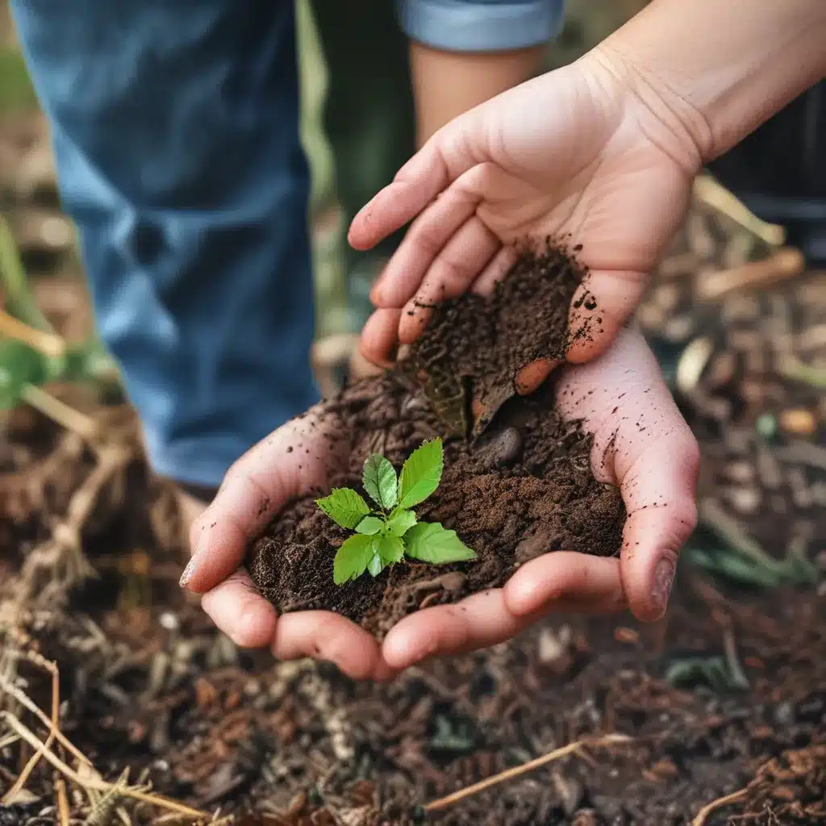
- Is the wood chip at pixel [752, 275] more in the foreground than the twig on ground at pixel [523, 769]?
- no
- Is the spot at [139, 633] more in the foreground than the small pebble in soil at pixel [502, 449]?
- no
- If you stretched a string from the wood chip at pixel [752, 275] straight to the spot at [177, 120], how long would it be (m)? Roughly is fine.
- Straight line: 0.33 metres.
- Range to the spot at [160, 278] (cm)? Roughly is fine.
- I'd estimate 58 centimetres.
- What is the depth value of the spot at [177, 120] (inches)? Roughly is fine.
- Estimated at 21 inches.
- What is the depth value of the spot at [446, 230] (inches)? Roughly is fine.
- Roughly 19 inches from the viewpoint.
